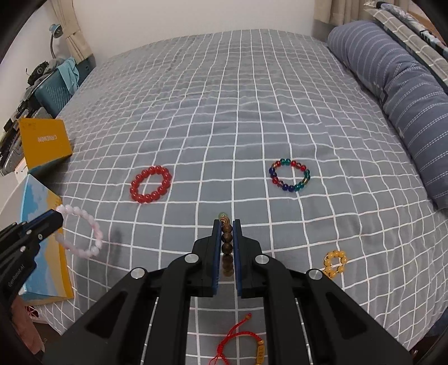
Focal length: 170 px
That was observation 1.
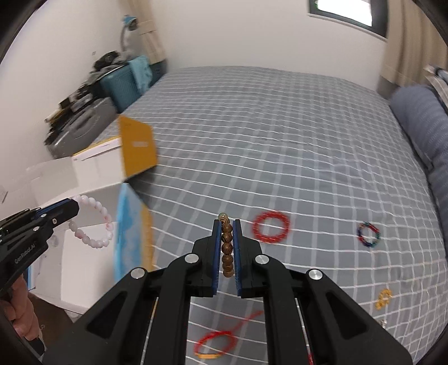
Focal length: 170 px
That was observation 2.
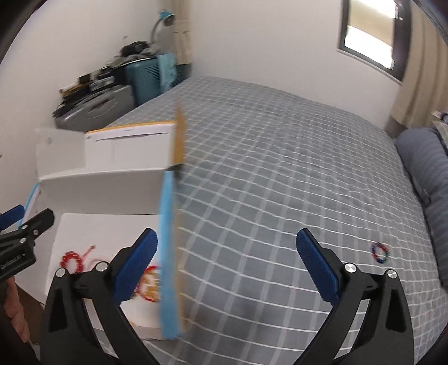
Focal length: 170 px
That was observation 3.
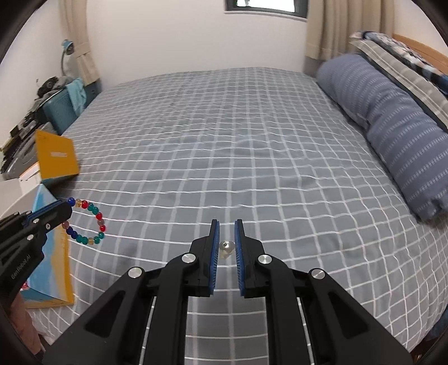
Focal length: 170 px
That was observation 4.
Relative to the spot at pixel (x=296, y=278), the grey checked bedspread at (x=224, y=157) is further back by 350 millimeters.
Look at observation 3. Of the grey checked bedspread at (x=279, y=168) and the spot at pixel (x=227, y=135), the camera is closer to the grey checked bedspread at (x=279, y=168).
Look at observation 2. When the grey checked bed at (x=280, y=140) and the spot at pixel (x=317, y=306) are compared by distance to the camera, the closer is the spot at pixel (x=317, y=306).
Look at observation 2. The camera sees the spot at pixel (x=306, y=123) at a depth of 556 millimeters.
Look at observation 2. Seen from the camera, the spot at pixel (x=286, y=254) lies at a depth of 280 millimeters.
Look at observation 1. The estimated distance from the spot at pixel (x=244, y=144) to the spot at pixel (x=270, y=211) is 133 millimeters.
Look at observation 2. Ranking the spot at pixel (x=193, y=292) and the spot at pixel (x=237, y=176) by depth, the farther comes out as the spot at pixel (x=237, y=176).
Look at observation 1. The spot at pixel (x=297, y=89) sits 415 millimeters from the camera.
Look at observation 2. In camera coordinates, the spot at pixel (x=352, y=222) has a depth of 299 millimeters.
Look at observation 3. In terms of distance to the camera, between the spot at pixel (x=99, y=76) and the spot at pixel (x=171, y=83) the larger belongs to the spot at pixel (x=171, y=83).
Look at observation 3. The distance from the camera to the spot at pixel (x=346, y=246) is 298 millimeters.
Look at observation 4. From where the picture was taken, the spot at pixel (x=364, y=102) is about 410 millimeters away.
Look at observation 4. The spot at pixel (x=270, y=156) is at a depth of 415 millimeters.
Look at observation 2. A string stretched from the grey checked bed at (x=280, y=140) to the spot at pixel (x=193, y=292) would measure 503 millimeters.
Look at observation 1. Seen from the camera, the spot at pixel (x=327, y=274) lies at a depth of 177 millimeters.
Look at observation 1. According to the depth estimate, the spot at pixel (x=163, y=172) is 276 millimeters from the camera.
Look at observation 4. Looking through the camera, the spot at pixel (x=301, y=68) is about 842 millimeters away.
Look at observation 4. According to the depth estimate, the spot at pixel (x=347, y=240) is 239 millimeters from the camera.
